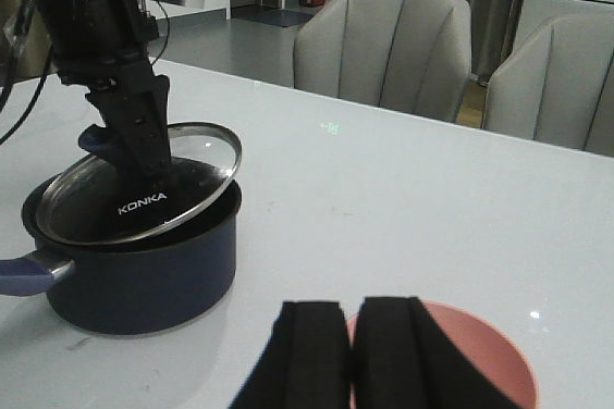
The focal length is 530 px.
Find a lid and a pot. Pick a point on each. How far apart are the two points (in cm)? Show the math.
Lid: pixel (82, 203), depth ≈ 42.7 cm
Pot: pixel (151, 283), depth ≈ 40.6 cm
Offset across the image ≈ 8.6 cm
Depth offset = 42.7 - 40.6 = 2.1 cm
Total distance = √(offset across the image² + depth offset²) = √(8.6² + 2.1²) = 8.9 cm
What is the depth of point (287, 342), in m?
0.093
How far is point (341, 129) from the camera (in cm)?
87.4
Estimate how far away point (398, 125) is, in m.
0.915
